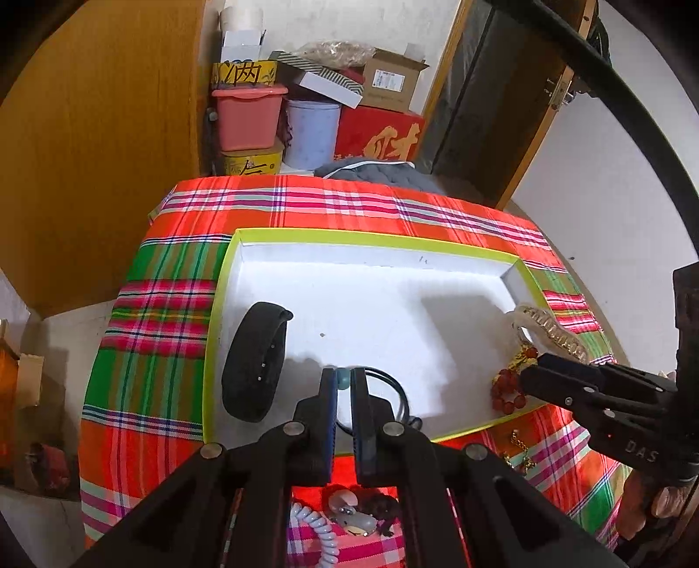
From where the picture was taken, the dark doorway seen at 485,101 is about 121.8 centimetres away.
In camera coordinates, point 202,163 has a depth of 51.5 centimetres.
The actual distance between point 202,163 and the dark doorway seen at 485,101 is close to 177.3 centimetres.
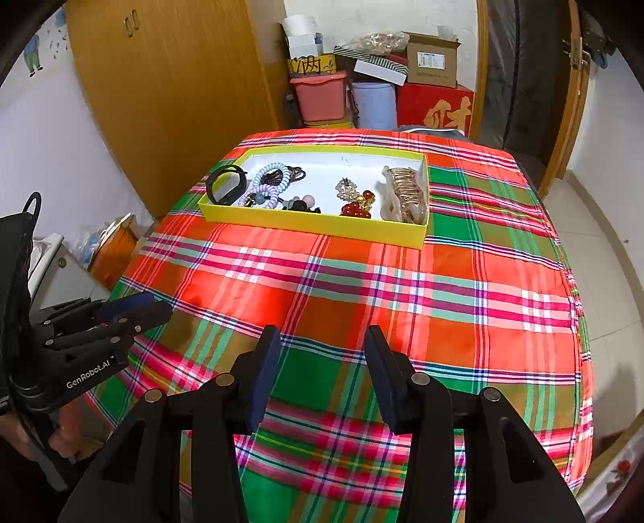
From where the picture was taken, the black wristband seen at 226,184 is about 33.6 centimetres away.
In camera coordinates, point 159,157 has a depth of 79.4 centimetres.
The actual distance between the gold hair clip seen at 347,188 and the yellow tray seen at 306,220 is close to 8.8 centimetres.
